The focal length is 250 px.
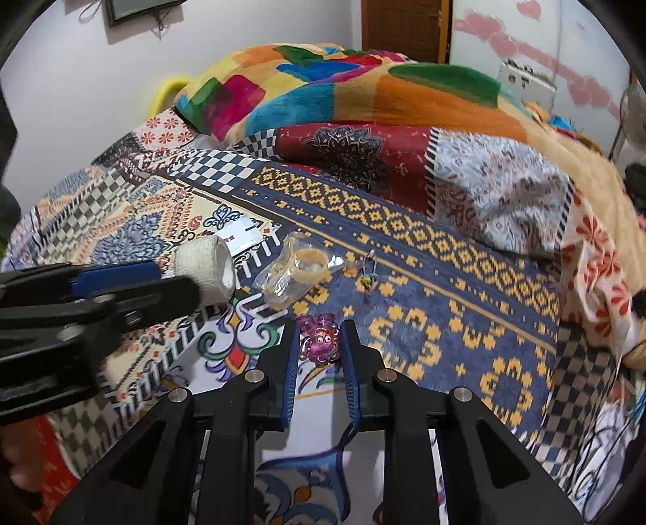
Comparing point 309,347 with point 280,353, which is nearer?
point 280,353

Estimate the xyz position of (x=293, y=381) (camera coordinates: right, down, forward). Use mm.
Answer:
(-8, 40, 80)

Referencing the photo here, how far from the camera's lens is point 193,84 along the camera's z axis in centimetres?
48.8

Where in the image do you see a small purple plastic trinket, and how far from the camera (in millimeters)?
(319, 341), 125 millimeters

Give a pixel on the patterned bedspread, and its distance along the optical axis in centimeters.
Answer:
[444, 283], 14.0 centimeters

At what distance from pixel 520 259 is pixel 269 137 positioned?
35.2 centimetres

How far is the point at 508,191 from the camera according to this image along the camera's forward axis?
0.170 meters

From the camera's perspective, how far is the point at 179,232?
0.187 meters

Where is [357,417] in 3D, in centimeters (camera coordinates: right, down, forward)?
(1.3, 4.6, 6.5)

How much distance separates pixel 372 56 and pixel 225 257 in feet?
2.454

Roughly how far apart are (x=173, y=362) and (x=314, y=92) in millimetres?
332

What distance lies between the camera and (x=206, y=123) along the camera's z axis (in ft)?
1.469

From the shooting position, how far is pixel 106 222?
0.223m

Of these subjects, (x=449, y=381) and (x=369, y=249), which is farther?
(x=369, y=249)

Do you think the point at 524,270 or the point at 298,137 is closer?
the point at 524,270

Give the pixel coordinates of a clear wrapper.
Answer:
[297, 273]

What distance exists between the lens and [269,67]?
414mm

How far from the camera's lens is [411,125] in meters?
0.228

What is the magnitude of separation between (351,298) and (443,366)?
0.213 ft

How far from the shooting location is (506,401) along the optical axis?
91 millimetres
